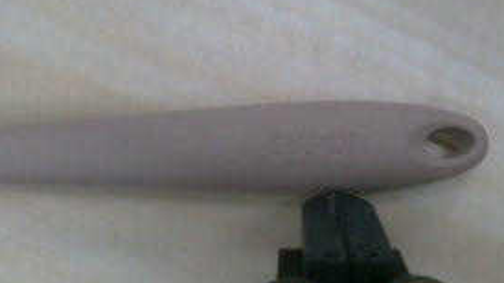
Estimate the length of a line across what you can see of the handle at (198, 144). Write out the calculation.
Real size: about 1.8 cm
Edge pixels: (198, 111), (198, 190)
Size in the image = 190 - 111 = 79 px
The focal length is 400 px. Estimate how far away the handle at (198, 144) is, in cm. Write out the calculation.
Depth = focal length * real size / size in the image = 400 * 1.8 / 79 = 9.1 cm
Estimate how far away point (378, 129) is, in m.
0.086
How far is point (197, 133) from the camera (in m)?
0.086
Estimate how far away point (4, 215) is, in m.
0.129
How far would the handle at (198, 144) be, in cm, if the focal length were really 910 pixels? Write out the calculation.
Depth = focal length * real size / size in the image = 910 * 1.8 / 79 = 20.7 cm
